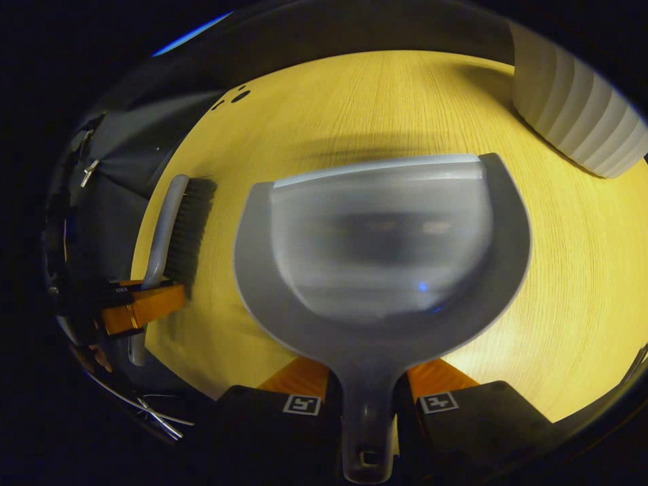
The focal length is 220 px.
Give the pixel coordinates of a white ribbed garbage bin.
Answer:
[574,115]

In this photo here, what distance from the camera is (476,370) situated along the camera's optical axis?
100 millimetres

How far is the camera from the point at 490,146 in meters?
0.136

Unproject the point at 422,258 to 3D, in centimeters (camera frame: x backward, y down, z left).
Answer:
(-13.2, 1.1, -6.5)

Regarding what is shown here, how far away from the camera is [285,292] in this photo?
0.153 meters

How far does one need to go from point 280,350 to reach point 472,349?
0.506 feet

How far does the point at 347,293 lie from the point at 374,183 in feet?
0.304

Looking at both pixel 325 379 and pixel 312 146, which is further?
pixel 312 146

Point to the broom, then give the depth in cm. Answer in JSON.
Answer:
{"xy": [177, 226], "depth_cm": 21.5}

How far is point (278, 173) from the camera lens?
0.695ft

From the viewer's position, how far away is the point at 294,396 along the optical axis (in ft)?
0.210

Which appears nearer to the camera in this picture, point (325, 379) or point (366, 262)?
point (325, 379)

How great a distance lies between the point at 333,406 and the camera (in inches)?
2.48

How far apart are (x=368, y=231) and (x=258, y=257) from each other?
8.5 cm

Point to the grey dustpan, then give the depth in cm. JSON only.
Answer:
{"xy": [382, 250], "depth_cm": 14.3}

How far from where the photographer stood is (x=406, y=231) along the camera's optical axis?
14.0 cm

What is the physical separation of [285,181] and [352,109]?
0.133 meters

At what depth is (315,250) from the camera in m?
0.161

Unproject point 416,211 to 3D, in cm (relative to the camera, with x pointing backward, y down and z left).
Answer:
(-13.9, -2.5, -6.4)

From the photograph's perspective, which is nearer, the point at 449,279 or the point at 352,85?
the point at 449,279
